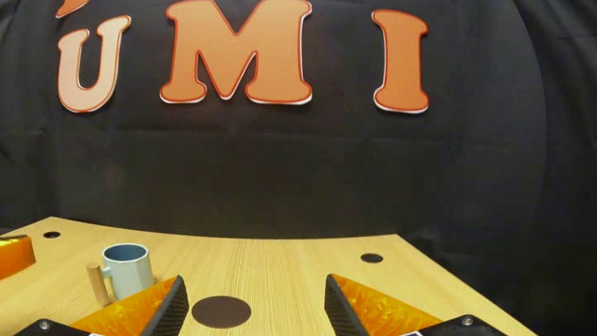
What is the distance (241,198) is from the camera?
624 millimetres

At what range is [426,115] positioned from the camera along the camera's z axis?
0.586m

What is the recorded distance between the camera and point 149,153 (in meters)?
0.584

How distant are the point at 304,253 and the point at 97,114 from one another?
671 mm

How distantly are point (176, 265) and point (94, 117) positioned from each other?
498 mm

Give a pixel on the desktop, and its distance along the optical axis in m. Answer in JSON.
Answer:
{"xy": [284, 258], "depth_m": 0.549}

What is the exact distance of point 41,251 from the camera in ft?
1.181

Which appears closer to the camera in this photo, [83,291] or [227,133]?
[83,291]

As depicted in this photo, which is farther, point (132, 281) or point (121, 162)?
point (121, 162)

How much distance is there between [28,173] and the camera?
0.566m

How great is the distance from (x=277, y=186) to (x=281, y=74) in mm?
288

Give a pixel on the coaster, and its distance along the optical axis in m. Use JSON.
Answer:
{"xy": [221, 312], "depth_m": 0.333}

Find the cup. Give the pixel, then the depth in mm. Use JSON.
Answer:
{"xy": [126, 270], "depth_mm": 282}

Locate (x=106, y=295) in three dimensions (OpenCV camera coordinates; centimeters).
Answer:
(-25.5, 20.6, 25.7)

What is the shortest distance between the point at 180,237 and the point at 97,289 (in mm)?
369

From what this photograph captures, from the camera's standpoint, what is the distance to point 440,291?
391 mm

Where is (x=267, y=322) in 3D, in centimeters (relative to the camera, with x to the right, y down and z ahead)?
(-3.4, 25.1, 32.4)

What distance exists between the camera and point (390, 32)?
1.755 ft

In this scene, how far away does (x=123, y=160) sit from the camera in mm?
584
